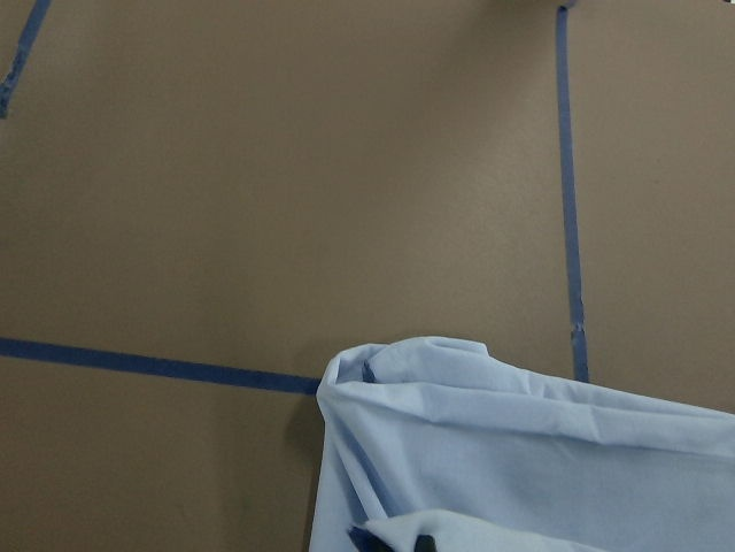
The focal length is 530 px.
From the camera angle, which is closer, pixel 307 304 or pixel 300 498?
pixel 300 498

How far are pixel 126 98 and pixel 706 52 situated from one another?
19.15 inches

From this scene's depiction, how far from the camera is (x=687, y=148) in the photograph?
1.412 ft

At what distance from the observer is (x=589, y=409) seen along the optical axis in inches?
12.99

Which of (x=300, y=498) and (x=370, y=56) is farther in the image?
(x=370, y=56)

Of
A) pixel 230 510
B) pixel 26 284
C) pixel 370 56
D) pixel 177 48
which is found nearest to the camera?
pixel 230 510

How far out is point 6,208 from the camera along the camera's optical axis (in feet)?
1.077

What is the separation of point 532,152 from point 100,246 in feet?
1.012

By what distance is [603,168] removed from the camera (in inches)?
16.15

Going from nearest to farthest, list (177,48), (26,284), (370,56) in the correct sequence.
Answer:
(26,284) < (177,48) < (370,56)

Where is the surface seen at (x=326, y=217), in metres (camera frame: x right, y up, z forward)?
(-0.028, 0.041, 0.359)

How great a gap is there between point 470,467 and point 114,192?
0.279 meters

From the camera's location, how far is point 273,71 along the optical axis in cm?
39.5

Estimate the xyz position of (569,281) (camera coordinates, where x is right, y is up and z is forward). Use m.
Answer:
(0.139, -0.001, 0.371)

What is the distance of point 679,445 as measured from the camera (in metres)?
0.336

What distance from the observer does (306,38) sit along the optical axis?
41.0cm

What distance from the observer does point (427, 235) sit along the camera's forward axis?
0.366 meters

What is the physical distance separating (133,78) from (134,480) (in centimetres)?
26.6

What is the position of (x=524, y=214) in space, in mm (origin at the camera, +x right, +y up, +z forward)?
(112, 47, 385)

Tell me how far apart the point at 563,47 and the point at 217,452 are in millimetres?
410

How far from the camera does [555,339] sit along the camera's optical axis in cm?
35.4

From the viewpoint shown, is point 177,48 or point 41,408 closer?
point 41,408

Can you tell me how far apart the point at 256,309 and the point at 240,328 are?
0.015 meters
